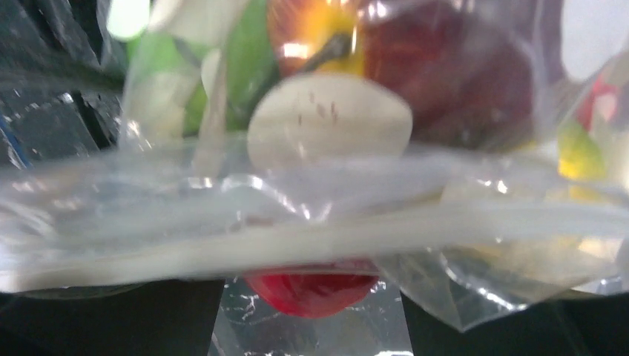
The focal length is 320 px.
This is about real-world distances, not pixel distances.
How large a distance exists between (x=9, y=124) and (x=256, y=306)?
0.695 feet

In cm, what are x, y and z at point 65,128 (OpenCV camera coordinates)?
(-16.7, -3.5, 21.3)

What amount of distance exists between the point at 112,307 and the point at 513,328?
7.7 centimetres

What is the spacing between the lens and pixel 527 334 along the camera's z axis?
0.186 feet

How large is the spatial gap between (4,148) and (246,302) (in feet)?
0.666

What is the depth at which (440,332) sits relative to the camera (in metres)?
0.092

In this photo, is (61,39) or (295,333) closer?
(61,39)

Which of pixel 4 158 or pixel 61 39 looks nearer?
pixel 61 39

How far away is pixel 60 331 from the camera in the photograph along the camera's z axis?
0.052 meters

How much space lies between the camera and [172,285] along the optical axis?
3.47 inches

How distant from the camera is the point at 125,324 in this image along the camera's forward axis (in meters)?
0.066

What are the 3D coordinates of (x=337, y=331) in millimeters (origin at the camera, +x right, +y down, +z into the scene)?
(16, 108, 230)

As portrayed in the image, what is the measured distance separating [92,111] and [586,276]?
12.34 inches

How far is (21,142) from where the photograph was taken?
0.221 m

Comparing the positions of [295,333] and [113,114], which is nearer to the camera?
[113,114]

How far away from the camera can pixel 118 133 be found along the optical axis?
21.2cm

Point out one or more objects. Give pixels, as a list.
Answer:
- zip strip [311,245]
- red-yellow apple [445,67]

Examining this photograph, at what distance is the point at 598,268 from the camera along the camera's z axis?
175 mm
